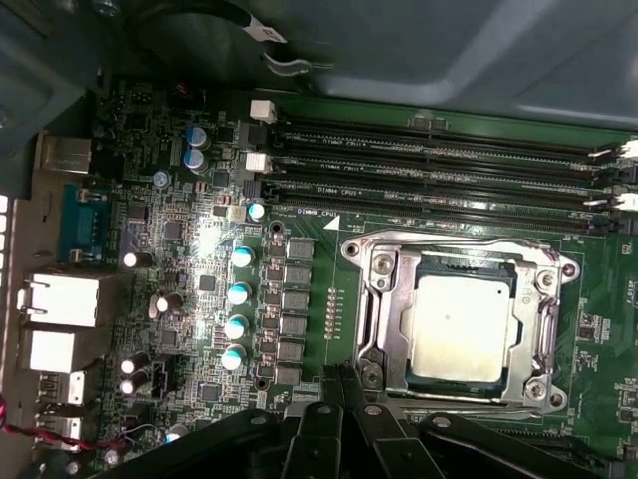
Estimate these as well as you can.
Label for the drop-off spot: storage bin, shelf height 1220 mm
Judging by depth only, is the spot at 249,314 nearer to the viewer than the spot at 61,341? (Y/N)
N.

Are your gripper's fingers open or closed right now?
Your question is about my gripper, and its fingers look closed.

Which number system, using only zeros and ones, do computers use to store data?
Binary.

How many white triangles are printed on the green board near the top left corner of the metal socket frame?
One.

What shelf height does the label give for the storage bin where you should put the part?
The label gives a shelf height of 1220 mm.

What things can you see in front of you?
I can see a green circuit board with a processor in a metal frame, long black memory slots, capacitors, metal ports along the left side, and some cables.

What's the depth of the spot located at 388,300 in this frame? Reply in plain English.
About 16.1 centimeters from the camera.

